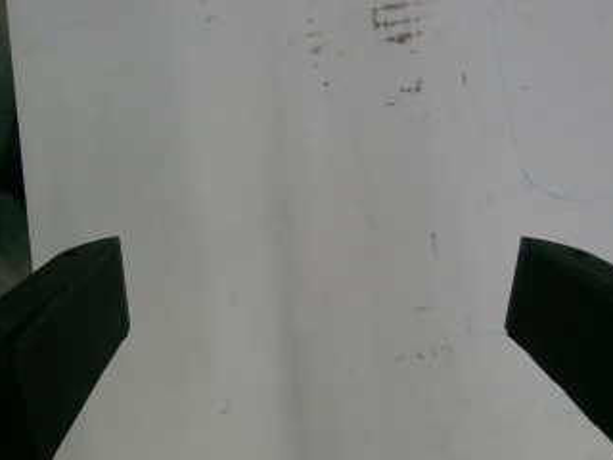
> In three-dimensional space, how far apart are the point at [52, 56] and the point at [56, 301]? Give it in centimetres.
23.8 centimetres.
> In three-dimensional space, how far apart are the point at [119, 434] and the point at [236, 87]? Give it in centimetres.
21.6 centimetres.
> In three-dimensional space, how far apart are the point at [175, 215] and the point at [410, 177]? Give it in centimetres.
14.5 centimetres.
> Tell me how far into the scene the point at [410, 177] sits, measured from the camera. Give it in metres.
0.260 metres.
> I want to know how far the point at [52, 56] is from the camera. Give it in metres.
0.242 metres.
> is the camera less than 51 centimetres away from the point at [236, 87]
Yes.
